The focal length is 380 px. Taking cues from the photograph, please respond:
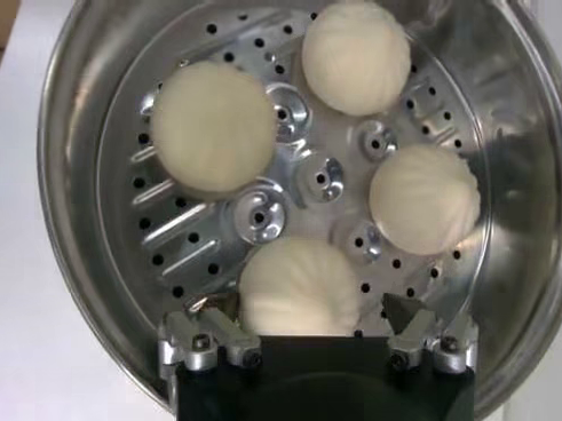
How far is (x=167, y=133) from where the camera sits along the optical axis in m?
0.203

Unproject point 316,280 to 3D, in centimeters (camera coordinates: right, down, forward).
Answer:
(2.1, 4.2, 22.1)

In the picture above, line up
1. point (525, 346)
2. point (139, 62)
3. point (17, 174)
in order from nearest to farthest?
point (525, 346)
point (139, 62)
point (17, 174)

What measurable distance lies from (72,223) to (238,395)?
0.143 meters

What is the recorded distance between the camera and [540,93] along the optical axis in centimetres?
23.0

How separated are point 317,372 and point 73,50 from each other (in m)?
0.190

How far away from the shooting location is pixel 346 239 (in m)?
0.258

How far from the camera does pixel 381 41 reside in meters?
0.233

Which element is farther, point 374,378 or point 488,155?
point 488,155

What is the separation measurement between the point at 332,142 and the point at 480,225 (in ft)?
0.420

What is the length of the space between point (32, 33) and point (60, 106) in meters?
0.243

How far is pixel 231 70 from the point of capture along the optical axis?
0.698 feet

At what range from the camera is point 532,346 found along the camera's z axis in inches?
7.89

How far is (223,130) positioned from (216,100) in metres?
0.017

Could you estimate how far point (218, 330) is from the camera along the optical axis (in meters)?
0.161

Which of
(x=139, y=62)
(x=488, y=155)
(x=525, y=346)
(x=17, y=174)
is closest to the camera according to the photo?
(x=525, y=346)

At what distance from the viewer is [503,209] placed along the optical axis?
0.257 m

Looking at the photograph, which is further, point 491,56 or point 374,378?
point 491,56

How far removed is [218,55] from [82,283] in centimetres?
16.6

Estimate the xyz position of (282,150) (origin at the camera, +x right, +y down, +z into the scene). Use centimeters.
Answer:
(0.1, -4.1, 25.7)

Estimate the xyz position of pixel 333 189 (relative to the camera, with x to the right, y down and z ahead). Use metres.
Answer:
(0.037, -0.015, 0.261)

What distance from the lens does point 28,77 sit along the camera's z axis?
36.5 cm

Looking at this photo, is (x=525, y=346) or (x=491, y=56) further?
(x=491, y=56)
